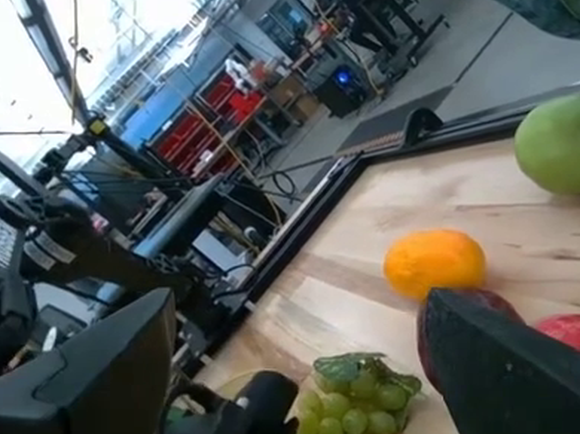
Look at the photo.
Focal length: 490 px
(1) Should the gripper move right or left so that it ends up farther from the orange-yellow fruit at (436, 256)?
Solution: left
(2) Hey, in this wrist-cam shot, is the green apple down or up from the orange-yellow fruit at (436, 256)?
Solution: up
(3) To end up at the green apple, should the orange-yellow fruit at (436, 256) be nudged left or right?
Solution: right
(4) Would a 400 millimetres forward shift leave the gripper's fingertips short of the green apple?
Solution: no
